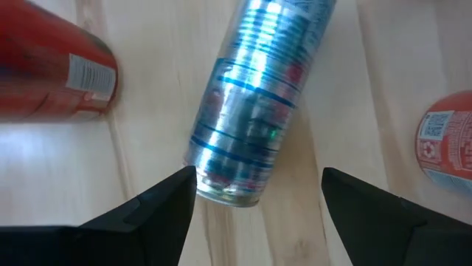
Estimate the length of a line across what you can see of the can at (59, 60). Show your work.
Real span ≈ 5.7 cm
Edges: (59, 18), (59, 120)
Span in the image = 120 − 18 = 102 px
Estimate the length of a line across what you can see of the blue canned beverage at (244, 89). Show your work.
Real span ≈ 4.9 cm
Edges: (210, 76), (295, 108)
Span in the image = √((295 − 210)² + (108 − 76)²) = 91 px
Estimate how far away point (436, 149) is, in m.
0.13
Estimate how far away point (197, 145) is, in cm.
12.6
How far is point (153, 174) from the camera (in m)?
0.18
